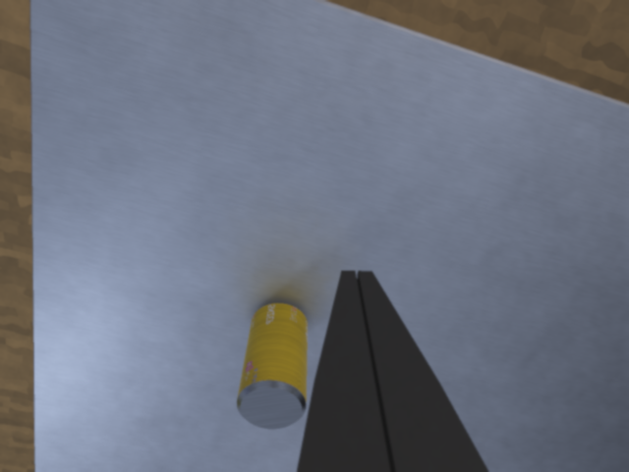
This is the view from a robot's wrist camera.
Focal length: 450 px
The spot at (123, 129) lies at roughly 41.6 cm from the camera.
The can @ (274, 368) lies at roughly 42.6 cm from the camera.
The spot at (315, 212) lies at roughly 45.9 cm from the camera.
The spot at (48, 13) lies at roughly 36.8 cm from the camera.
